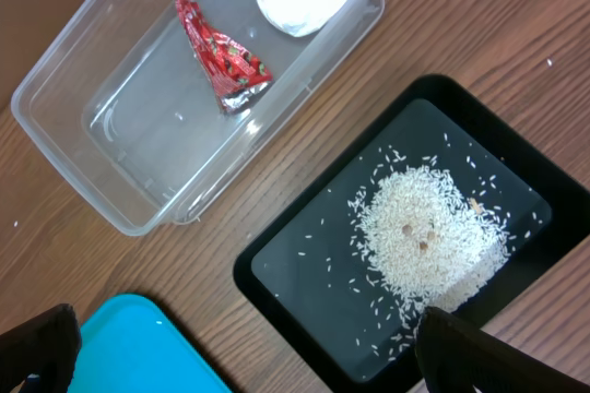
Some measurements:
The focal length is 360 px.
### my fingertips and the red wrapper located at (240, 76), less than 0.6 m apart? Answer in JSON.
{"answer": true}

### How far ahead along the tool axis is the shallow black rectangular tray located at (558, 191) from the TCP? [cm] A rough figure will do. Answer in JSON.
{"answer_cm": 22}

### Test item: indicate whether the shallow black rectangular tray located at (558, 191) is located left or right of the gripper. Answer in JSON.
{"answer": "right"}

